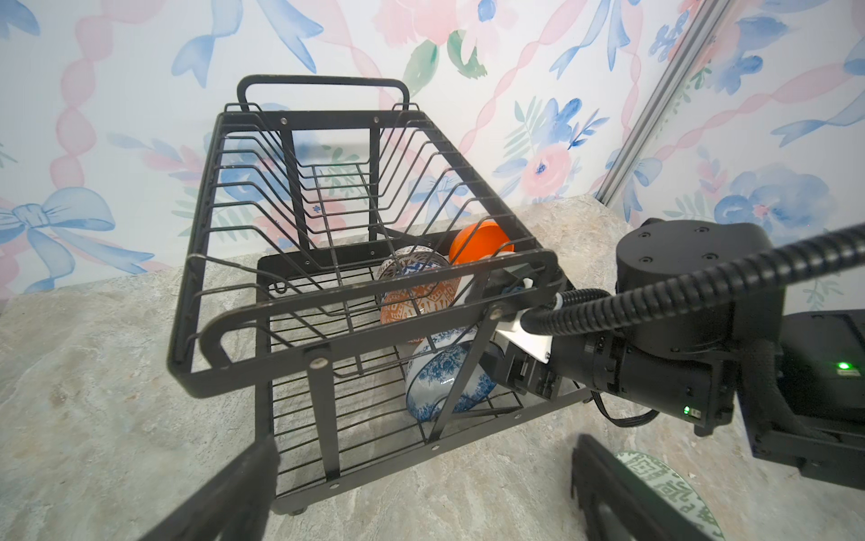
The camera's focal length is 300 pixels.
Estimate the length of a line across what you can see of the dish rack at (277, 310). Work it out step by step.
True span: about 21.2 cm
Opposite edges: (172, 334), (503, 203)
Span in pixels = sqrt((503 - 172)^2 + (334 - 203)^2) = 356 px
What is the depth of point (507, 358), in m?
0.261
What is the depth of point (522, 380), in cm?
25.9
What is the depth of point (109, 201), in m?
0.390
